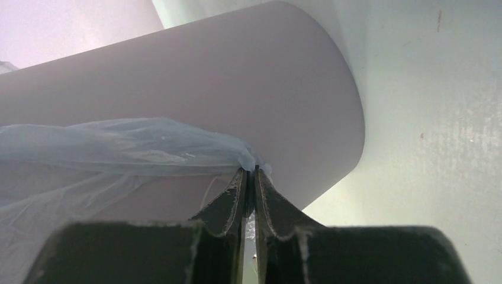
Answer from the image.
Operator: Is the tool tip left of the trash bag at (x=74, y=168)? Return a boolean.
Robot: False
